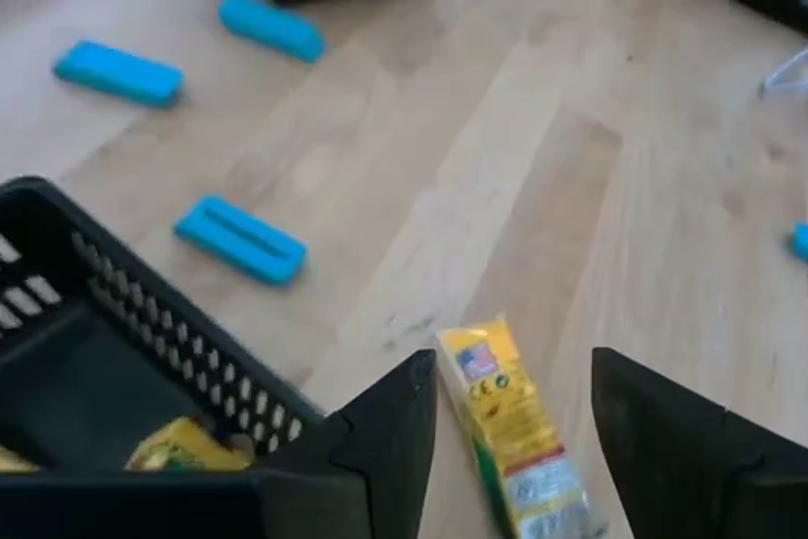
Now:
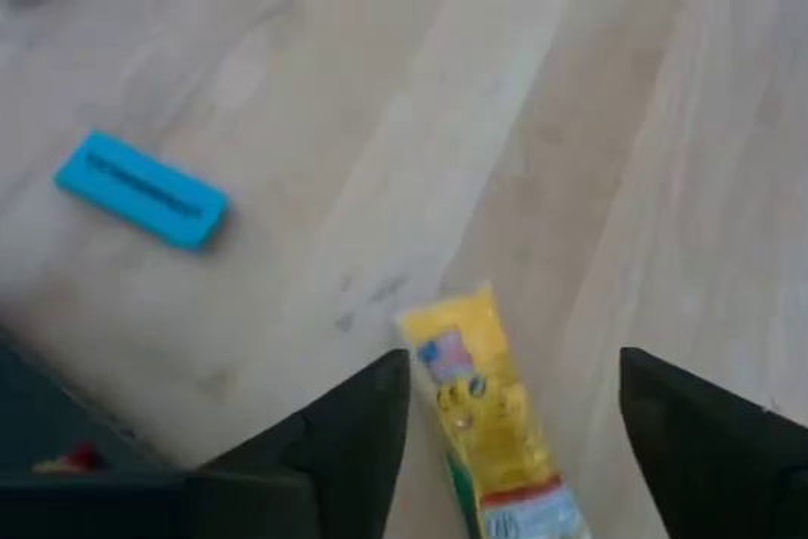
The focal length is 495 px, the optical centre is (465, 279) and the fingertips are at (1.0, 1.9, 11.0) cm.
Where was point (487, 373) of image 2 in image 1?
[509, 371]
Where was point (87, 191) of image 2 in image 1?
[201, 235]
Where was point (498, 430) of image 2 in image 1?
[517, 413]
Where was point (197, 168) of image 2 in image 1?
[282, 226]
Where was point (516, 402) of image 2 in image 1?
[531, 391]
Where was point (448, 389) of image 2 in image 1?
[479, 383]
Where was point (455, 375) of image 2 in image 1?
[484, 373]
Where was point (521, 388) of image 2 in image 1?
[533, 383]
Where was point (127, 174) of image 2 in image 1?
[233, 225]
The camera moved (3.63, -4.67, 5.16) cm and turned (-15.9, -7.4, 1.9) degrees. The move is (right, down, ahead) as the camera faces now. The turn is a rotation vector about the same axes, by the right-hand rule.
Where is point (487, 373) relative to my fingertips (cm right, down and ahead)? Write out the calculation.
Match in image 1: (509, 371)
Lens distortion: small
Without the rotation = (509, 371) rotated by (15.9, 7.4, -1.9) degrees = (575, 230)
Disparity in y = 230 - 373 = -143 px
Pixels from centre = 230 - 279 = -49 px
Depth = (focal length · move down - pixels from centre · move ahead) / disparity = (495 · (-4.67) - (-49) · 5.16) / (-143) = (-2311.65 - (-252.84)) / (-143) = -2058.81 / (-143) = 14.4 cm
Right of the camera = (x - centre x) · depth / focal length = (487 - 465) · 14.4 / 495 = 0.6 cm
Down from the camera = (y - centre y) · depth / focal length = (373 - 279) · 14.4 / 495 = 2.7 cm
Offset = (right, down, depth) - fingertips = (0.6, 2.7, 14.4) - (1.0, 1.9, 11.0) = (-0.4, 0.8, 3.4) cm
Between the fingers? no
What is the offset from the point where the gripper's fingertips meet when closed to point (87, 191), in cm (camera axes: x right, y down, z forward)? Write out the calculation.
Match in image 1: (201, 235)
Lens distortion: small
Without the rotation = (201, 235) rotated by (15.9, 7.4, -1.9) degrees = (262, 104)
Disparity in x = 262 - 87 = 175 px
Pixels from centre = 262 - 465 = -203 px
Depth = (focal length · move right - pixels from centre · move ahead) / disparity = (495 · 3.63 - (-203) · 5.16) / 175 = (1796.85 - (-1047.48)) / 175 = 2844.33 / 175 = 16.3 cm
Right of the camera ≈ -12.6 cm
Down from the camera ≈ -3.0 cm
Offset = (right, down, depth) - fingertips = (-12.6, -3.0, 16.3) - (1.0, 1.9, 11.0) = (-13.6, -4.9, 5.3) cm
Between the fingers? no
